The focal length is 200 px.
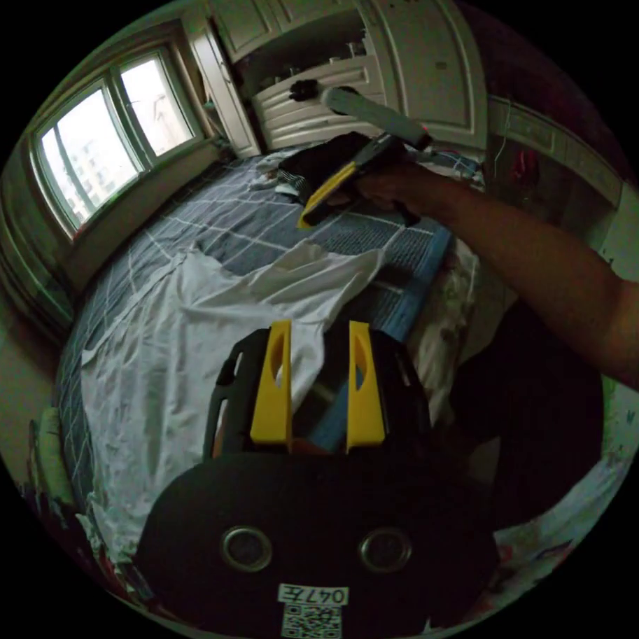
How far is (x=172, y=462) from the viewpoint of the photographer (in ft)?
0.85

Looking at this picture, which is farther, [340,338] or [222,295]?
[222,295]

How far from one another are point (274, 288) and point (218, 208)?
2.994 ft

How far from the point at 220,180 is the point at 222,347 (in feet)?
6.41

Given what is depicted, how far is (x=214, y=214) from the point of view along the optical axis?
92.9 cm

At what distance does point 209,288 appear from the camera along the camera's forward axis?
533 millimetres

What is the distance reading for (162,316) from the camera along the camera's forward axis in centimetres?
51.8

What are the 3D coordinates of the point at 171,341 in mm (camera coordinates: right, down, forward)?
(-406, 56, 449)

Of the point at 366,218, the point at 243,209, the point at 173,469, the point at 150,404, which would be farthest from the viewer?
the point at 243,209

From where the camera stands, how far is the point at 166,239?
3.177 ft

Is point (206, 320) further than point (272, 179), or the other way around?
point (272, 179)

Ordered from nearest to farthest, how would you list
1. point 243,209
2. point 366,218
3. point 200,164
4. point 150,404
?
1. point 150,404
2. point 366,218
3. point 243,209
4. point 200,164

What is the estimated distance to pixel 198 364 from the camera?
38.6 centimetres

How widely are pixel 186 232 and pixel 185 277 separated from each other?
0.52 m

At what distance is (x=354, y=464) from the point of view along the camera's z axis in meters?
0.05

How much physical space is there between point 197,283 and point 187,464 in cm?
51.7

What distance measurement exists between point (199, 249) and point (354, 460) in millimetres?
907

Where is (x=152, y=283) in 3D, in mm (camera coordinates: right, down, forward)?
(-712, -159, 661)

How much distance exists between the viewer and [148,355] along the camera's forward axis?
0.44 m

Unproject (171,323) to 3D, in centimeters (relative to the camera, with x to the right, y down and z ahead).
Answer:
(-43.9, 0.9, 48.8)

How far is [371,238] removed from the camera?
1.610 feet

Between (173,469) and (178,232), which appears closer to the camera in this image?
(173,469)

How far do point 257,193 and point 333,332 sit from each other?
3.247 ft
